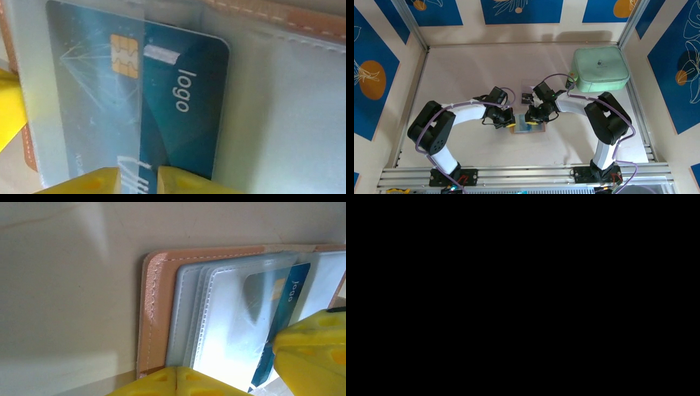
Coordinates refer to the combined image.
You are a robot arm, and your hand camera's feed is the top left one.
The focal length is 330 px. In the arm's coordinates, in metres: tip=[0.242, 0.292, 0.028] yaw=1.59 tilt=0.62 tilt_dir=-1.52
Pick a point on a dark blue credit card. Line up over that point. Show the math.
Dark blue credit card: at (191, 116)
Going straight down, the gripper lands at: (148, 174)
Offset right in the image ≈ 0.011 m
Offset up in the image ≈ 0.025 m
Image right, in the arm's axes = (cos(yaw), sin(yaw)) = (cos(1.59), sin(1.59)) = (-0.019, 1.000)
Image up, in the arm's axes = (-sin(yaw), cos(yaw)) = (-1.000, -0.019)
Move = offset right × image right + offset up × image up = 0.011 × (-0.019, 1.000) + 0.025 × (-1.000, -0.019) = (-0.025, 0.011) m
Goal = tip + move = (0.242, 0.292) + (-0.025, 0.011) = (0.217, 0.303) m
Distance to move = √((-0.025)² + 0.011²) = 0.027 m
Lined up already (within 0.02 m)? 0.027 ≥ 0.02, so no
